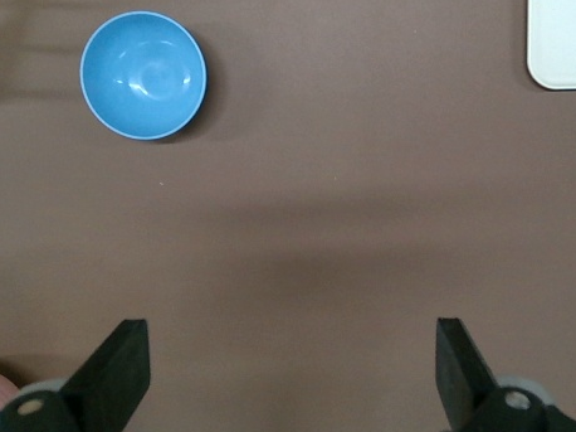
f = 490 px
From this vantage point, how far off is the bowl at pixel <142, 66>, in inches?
About 21.6 in
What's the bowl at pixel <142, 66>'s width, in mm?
About 129 mm
